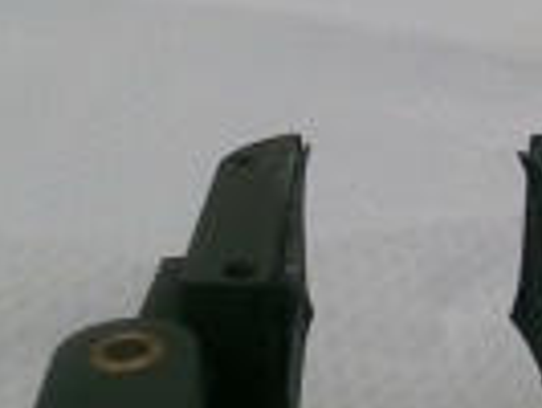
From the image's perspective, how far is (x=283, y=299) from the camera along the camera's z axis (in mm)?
80

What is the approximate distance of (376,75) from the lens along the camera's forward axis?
31.3 cm

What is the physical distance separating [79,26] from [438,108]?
143 mm

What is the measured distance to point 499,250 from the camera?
24.1 centimetres

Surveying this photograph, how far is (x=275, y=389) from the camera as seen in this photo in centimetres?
7.8

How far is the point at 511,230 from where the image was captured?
247 millimetres

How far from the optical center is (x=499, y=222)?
251 millimetres

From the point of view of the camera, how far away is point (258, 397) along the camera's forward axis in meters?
0.078

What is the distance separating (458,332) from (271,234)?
0.147 m

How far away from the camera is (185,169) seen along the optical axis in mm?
277

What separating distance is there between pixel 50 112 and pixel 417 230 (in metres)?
0.132

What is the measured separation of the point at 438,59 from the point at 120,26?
0.400 feet

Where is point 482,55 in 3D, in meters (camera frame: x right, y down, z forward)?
(0.078, -0.055, 0.319)

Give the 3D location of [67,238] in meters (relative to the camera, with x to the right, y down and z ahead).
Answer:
(-0.056, 0.009, 0.253)

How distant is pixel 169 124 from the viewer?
295mm

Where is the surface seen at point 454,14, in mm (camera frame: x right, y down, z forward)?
(73, -75, 345)

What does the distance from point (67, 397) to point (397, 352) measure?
15.7cm
